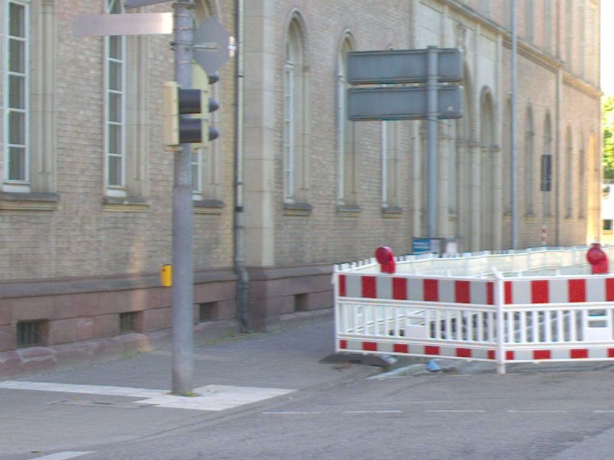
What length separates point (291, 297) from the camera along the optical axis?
28.7 meters

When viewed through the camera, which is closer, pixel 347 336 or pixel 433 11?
pixel 347 336

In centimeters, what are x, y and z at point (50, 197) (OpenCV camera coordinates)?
(-260, -32, 2132)

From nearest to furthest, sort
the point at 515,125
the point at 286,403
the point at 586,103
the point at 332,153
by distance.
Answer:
the point at 286,403, the point at 332,153, the point at 515,125, the point at 586,103

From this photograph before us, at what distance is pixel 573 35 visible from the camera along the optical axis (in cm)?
5668

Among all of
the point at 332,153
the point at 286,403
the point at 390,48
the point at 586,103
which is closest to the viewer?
the point at 286,403

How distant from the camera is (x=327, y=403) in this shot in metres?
19.0

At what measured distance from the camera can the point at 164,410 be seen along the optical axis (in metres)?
17.8

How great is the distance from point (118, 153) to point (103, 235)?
39.9 inches

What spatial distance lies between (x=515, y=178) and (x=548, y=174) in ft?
19.5

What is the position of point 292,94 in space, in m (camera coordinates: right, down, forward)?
(-0.21, -1.86, 28.99)

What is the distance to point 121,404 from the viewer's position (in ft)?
59.6

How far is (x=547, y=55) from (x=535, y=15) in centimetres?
187

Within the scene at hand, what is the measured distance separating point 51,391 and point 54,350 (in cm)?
229

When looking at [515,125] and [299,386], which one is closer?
[299,386]

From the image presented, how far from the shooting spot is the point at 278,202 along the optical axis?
28517mm

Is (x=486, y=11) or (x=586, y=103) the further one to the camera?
(x=586, y=103)

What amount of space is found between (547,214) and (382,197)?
18.2 m

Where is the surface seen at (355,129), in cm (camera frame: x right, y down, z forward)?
(76, -156, 3291)

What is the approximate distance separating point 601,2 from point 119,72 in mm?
44053

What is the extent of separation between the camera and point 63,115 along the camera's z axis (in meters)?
22.0

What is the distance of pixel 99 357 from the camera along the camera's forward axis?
73.9 feet

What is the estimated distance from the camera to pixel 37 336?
21193mm
